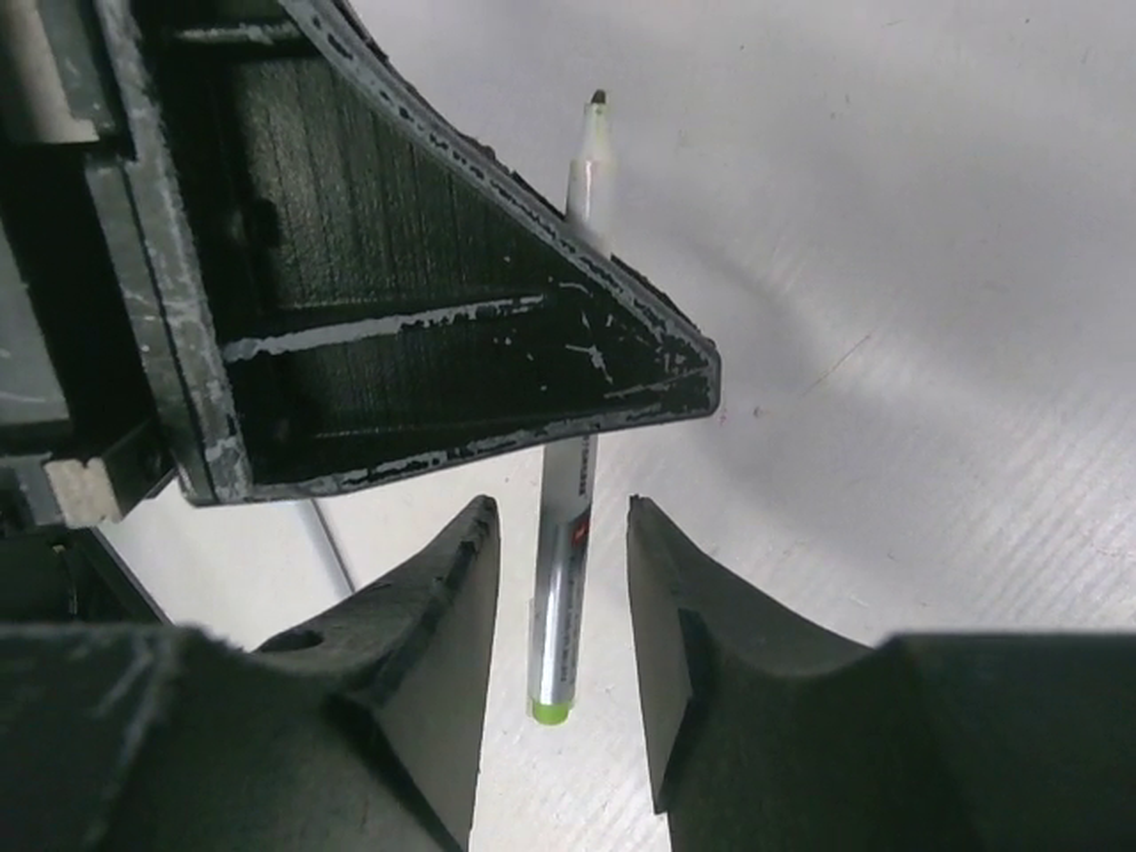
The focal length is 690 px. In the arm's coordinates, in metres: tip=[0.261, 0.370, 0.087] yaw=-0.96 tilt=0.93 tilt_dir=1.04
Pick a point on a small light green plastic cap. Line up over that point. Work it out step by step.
Small light green plastic cap: at (551, 714)
Going straight down, the gripper lands at: (564, 512)
Gap right in the picture ≈ -0.002 m
Gap up in the picture ≈ -0.045 m
Picture right, in the arm's axes = (cos(yaw), sin(yaw)) = (cos(-0.96), sin(-0.96)) = (0.574, -0.819)
Picture up, in the arm's axes = (-sin(yaw), cos(yaw)) = (0.819, 0.574)
Move = gap right × picture right + gap up × picture up = -0.002 × (0.574, -0.819) + (-0.045) × (0.819, 0.574) = (-0.038, -0.024) m
Goal = tip + move = (0.261, 0.370) + (-0.038, -0.024) = (0.223, 0.346) m
Distance to move = √((-0.038)² + (-0.024)²) = 0.045 m
Lined up to begin with (within 0.02 m)? 0.045 ≥ 0.02, so no
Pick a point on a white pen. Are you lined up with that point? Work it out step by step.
White pen: at (570, 460)
Going straight down, the gripper lands at: (564, 512)
Gap right in the picture ≈ 0.009 m
Gap up in the picture ≈ 0.013 m
Picture right, in the arm's axes = (cos(yaw), sin(yaw)) = (cos(-0.96), sin(-0.96)) = (0.574, -0.819)
Picture up, in the arm's axes = (-sin(yaw), cos(yaw)) = (0.819, 0.574)
Move = gap right × picture right + gap up × picture up = 0.009 × (0.574, -0.819) + 0.013 × (0.819, 0.574) = (0.016, 0.000) m
Goal = tip + move = (0.261, 0.370) + (0.016, 0.000) = (0.277, 0.370) m
Distance to move = √(0.016² + 0.000²) = 0.016 m
Lined up (within 0.02 m)? 0.016 < 0.02, so yes
